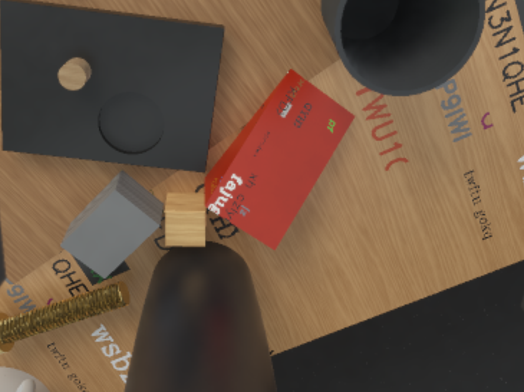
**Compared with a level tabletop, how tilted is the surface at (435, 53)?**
83°

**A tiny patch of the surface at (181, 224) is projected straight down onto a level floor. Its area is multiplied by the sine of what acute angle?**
90°

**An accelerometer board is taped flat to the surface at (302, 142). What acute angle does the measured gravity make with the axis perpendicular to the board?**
24°

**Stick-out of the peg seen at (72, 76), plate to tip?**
17 mm

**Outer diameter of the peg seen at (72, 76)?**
17 mm

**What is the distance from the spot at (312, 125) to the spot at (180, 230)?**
118 mm

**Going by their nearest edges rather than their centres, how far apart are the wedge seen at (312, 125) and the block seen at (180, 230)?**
10 mm

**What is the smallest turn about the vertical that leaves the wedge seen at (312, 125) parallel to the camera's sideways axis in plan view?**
52°

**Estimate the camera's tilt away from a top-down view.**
28°

